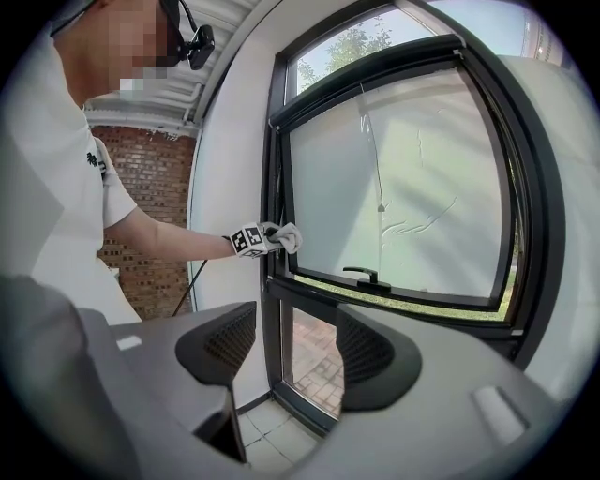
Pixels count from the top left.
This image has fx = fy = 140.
Input: At what distance from the camera does the cloth at (284, 237) appear?
Output: around 47.2 cm
Input: Estimate how far from the lens pixel (170, 222) is.
Output: around 118.8 cm
Input: Depth estimate for pixel (358, 184), please.
Output: around 43.7 cm
